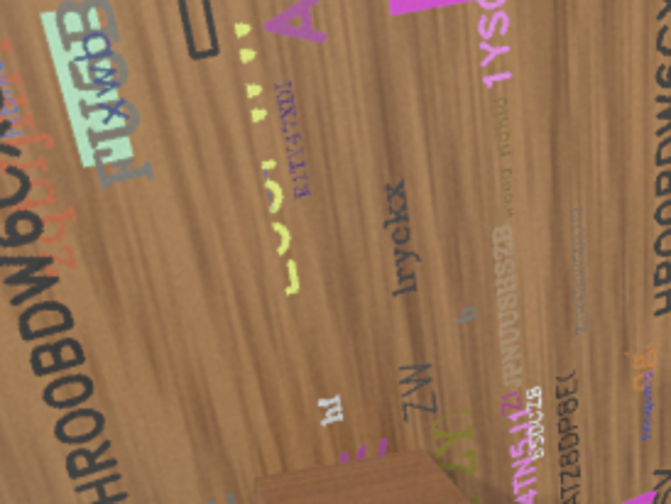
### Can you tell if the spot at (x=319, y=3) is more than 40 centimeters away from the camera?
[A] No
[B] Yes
A

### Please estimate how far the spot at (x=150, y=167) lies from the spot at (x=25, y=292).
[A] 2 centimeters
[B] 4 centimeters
B

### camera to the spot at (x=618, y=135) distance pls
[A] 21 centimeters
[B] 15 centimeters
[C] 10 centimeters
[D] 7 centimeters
A

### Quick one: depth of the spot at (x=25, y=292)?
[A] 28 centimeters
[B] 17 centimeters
B

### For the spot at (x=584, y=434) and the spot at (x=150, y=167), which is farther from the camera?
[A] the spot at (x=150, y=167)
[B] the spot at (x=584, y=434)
B

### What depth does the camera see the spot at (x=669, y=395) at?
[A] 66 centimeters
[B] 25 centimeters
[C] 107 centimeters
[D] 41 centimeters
B

